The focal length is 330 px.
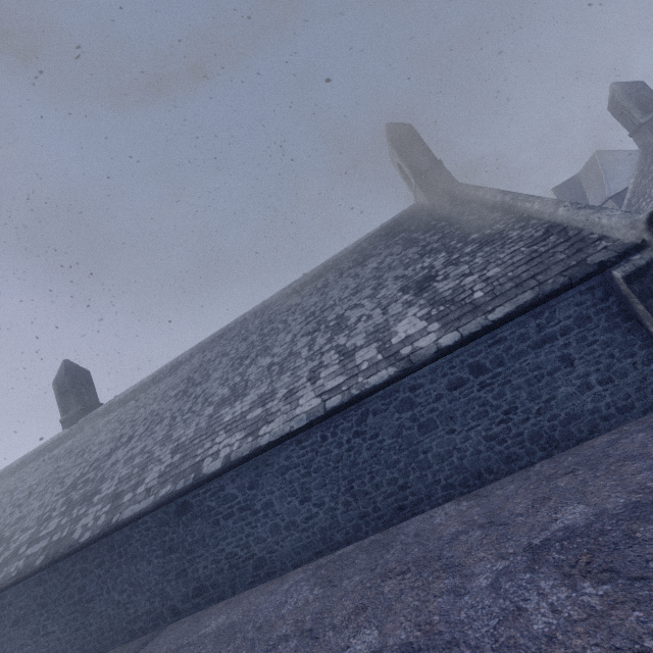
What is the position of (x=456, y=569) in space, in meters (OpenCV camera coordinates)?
(1.87, 3.50, 4.69)

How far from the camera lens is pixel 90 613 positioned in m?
9.23

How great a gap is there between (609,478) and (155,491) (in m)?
10.4

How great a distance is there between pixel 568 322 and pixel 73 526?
585 inches

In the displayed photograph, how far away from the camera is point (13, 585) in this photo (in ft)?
32.6

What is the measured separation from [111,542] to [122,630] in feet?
7.28

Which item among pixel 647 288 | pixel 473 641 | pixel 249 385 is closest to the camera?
pixel 473 641

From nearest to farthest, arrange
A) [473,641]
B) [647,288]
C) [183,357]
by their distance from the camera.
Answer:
[473,641], [647,288], [183,357]

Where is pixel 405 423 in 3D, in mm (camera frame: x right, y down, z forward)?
(1798, 2216, 7426)

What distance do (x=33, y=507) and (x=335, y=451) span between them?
14.2 meters

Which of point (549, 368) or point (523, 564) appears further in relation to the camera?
point (549, 368)

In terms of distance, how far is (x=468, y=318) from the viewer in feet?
24.5

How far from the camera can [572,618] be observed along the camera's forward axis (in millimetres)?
3115

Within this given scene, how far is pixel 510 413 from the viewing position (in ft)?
22.5

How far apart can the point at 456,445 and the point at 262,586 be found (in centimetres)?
568

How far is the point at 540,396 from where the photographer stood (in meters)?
6.74

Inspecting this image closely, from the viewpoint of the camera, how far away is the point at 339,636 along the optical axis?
461 centimetres

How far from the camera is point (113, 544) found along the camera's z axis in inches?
365

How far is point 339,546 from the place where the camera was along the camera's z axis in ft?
24.7

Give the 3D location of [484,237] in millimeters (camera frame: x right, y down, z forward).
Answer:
(4602, -2606, 9531)

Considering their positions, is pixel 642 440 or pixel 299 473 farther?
pixel 299 473

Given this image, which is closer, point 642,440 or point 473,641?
point 473,641

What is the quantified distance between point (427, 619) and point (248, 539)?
18.0 feet
